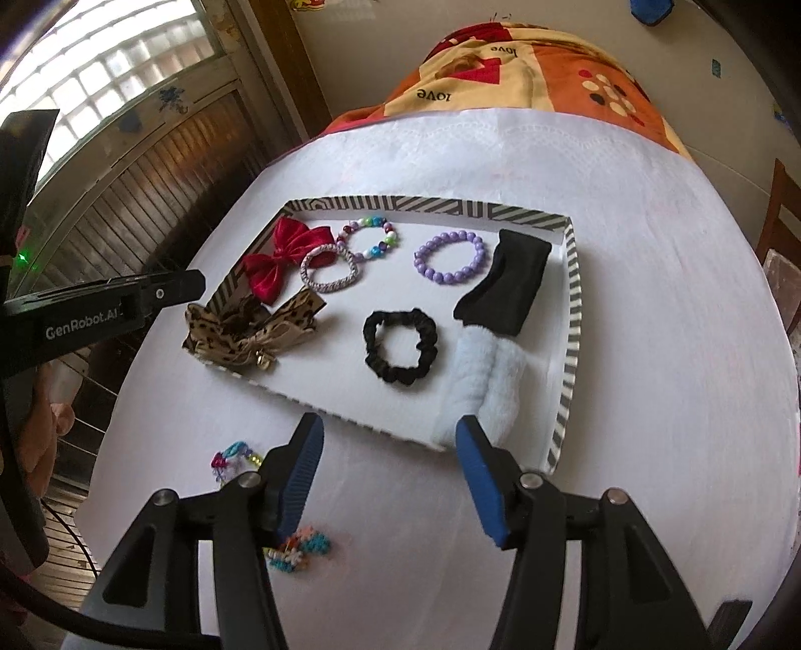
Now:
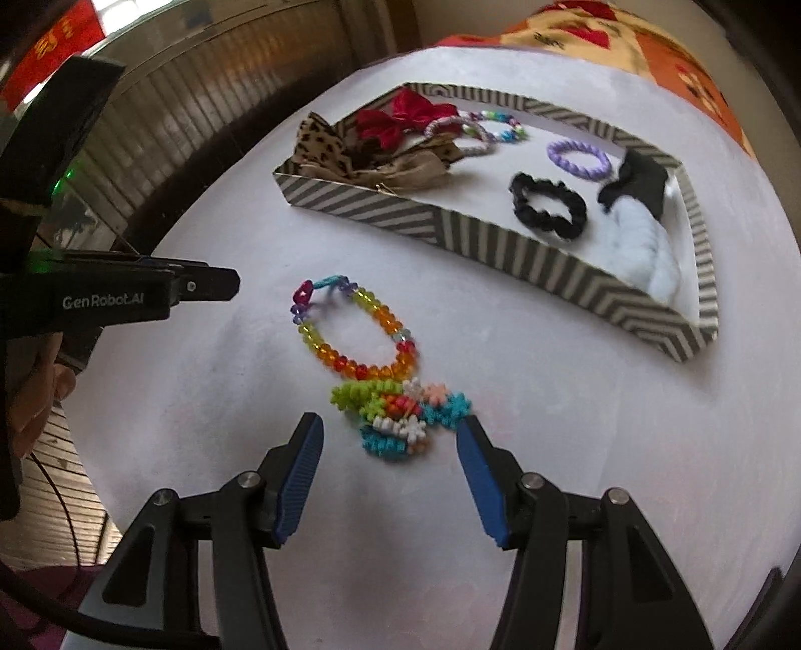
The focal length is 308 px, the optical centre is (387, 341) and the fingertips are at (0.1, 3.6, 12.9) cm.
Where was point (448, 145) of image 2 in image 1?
[309, 299]
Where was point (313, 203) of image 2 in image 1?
[216, 372]
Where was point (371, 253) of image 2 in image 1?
[260, 420]
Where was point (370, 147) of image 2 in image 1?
[250, 307]
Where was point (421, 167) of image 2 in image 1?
[284, 334]
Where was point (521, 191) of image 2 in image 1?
[374, 334]
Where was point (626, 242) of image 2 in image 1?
[453, 392]
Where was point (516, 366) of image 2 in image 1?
[363, 510]
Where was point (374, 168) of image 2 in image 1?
[253, 333]
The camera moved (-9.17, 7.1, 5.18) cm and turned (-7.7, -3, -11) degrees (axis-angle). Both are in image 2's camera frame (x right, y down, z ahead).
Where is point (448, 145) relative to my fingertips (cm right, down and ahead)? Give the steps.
Match in image 1: (309, 299)
Lens distortion: too large to triangulate
Depth by eye ~ 20.6 cm
Right of the camera ~ 4.9 cm
Down from the camera ~ -15.7 cm
From the fingertips = (right, down, depth) - fingertips = (4.9, -15.7, 20.6) - (0.1, 3.6, 12.9) = (4.8, -19.3, 7.7) cm
Between the fingers? no
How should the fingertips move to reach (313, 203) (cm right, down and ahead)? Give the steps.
Match in image 1: (216, 372)
Lens distortion: too large to triangulate
Depth by eye ~ 22.3 cm
Right of the camera ~ -5.9 cm
Down from the camera ~ -11.0 cm
From the fingertips = (right, down, depth) - fingertips = (-5.9, -11.0, 22.3) - (0.1, 3.6, 12.9) = (-6.0, -14.6, 9.4) cm
Between the fingers? no
